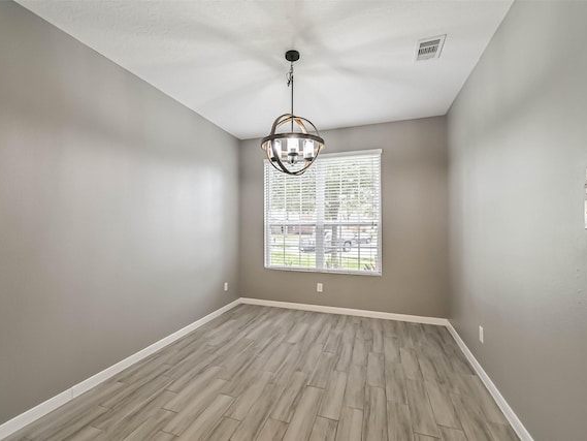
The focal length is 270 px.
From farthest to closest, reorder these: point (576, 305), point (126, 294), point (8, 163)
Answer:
point (126, 294) > point (8, 163) > point (576, 305)

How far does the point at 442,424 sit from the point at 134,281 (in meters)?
2.84

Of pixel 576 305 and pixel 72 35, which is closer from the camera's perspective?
pixel 576 305

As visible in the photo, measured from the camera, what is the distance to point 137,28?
2026 millimetres

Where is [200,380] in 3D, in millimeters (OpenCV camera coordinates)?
(-821, 1409, 2354)

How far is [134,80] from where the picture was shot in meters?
2.67

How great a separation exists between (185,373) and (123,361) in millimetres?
614

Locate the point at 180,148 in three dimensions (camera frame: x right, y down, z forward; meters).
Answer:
(-1.41, -0.90, 3.30)

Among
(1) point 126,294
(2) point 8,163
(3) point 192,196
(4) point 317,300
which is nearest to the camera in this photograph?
(2) point 8,163

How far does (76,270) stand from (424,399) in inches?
116

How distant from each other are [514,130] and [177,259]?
3.40 metres

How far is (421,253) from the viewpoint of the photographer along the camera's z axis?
377 centimetres

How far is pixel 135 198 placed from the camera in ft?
8.79

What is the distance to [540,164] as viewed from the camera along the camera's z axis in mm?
1572

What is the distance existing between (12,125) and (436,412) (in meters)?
3.55

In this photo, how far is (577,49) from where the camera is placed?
49.5 inches

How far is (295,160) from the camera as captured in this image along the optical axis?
231cm

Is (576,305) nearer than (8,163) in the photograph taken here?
Yes

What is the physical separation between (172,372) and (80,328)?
87 cm

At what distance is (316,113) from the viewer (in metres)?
3.60

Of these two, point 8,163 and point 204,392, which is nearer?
point 8,163

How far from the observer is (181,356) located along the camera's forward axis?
2.77m

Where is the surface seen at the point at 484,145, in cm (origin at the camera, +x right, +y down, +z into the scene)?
(167, -66, 239)
